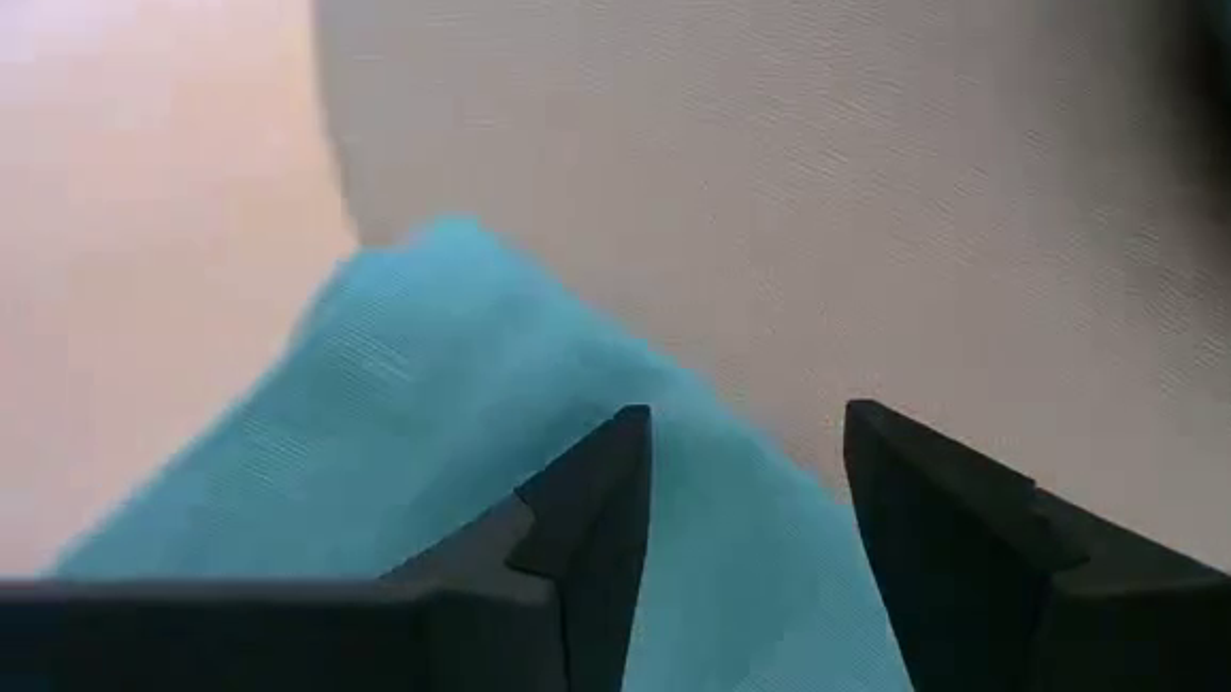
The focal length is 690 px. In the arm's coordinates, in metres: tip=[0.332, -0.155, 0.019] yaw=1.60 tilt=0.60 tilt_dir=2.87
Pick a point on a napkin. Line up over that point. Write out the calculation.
Napkin: pixel (427, 416)
Where the gripper would land: (722, 440)
Offset right in the image ≈ -0.053 m
Offset up in the image ≈ 0.004 m
Image right, in the arm's axes = (cos(yaw), sin(yaw)) = (cos(1.60), sin(1.60)) = (-0.029, 1.000)
Image up, in the arm's axes = (-sin(yaw), cos(yaw)) = (-1.000, -0.029)
Move = offset right * image right + offset up * image up = -0.053 * (-0.029, 1.000) + 0.004 * (-1.000, -0.029) = (-0.002, -0.053) m
New position = tip + move = (0.332, -0.155) + (-0.002, -0.053) = (0.330, -0.208) m
Length of the move = sqrt((-0.002)^2 + (-0.053)^2) = 0.053 m
Lined up before the move (within 0.02 m)? 0.053 >= 0.02, so no
